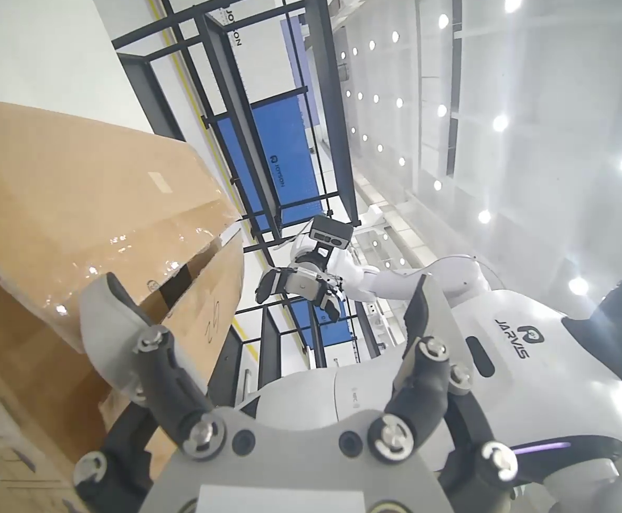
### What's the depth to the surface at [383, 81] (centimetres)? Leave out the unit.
547.2

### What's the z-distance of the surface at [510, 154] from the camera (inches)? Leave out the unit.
154.0

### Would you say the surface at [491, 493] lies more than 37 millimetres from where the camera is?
Yes

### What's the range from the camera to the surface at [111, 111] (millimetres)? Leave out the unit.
407

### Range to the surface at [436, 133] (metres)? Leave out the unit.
4.997

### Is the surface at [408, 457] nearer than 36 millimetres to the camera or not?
No

